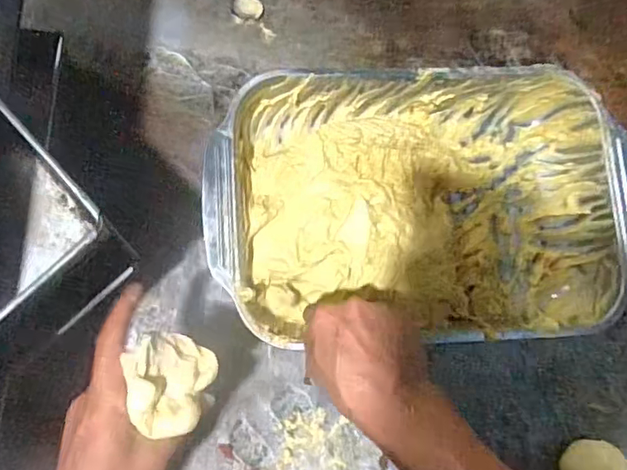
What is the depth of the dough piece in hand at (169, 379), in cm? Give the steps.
Endpoints: (167, 331), (167, 439)
True span ~ 7.7 cm
Apparent span = 439 - 331 = 108 px
Focal length ~ 540 px
Depth = focal length * true span / apparent span = 540 * 7.7 / 108 = 38.5 cm
